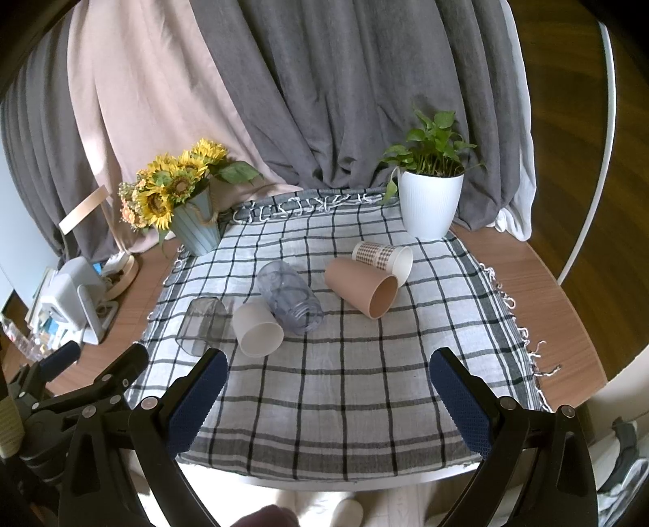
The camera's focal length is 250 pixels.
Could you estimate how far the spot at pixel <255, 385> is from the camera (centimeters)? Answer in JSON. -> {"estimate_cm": 33.2}
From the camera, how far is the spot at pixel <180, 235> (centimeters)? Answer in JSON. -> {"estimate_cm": 53.5}
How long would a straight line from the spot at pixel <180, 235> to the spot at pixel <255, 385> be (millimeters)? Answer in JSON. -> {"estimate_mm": 422}
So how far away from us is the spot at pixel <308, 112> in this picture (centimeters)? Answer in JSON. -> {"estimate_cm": 48.1}
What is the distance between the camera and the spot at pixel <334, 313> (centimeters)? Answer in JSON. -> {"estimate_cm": 41.0}
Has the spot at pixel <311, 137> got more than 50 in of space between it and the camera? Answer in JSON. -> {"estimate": false}
